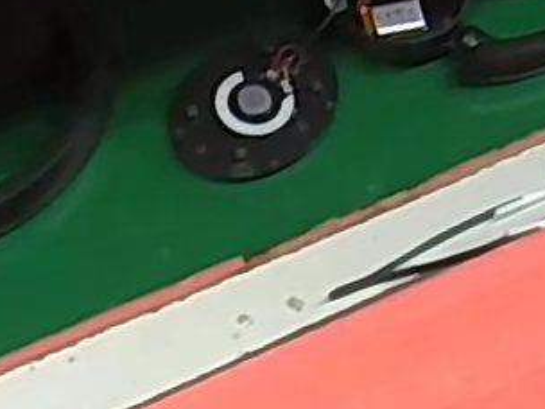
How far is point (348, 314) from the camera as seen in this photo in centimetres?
45.4

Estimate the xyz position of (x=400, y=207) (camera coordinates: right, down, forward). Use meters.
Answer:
(0.059, 0.001, 0.489)

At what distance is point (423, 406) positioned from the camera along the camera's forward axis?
0.435 m

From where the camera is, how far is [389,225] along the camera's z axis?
0.482m

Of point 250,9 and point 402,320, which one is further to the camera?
point 250,9

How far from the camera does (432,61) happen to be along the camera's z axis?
0.523 m

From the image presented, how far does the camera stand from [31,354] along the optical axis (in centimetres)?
45.6

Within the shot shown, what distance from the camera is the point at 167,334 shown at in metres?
0.459

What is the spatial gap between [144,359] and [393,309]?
10.7 cm

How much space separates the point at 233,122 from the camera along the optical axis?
1.649 feet

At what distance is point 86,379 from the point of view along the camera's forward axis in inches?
17.64

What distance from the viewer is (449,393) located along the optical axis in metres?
0.438

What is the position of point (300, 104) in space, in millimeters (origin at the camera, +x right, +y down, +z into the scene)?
(13, -47, 505)

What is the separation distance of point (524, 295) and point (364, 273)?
0.069 meters

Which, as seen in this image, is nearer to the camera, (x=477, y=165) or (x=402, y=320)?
(x=402, y=320)

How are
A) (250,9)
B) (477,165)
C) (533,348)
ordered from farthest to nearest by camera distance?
(250,9) > (477,165) > (533,348)

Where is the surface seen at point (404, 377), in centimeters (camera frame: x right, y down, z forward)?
(5.4, 7.1, 44.1)

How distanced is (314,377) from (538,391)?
0.299ft

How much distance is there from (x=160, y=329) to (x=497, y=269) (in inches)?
5.78

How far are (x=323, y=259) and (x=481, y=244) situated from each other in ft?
0.230

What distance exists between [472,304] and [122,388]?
0.150m

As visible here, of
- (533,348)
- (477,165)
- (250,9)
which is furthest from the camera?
(250,9)
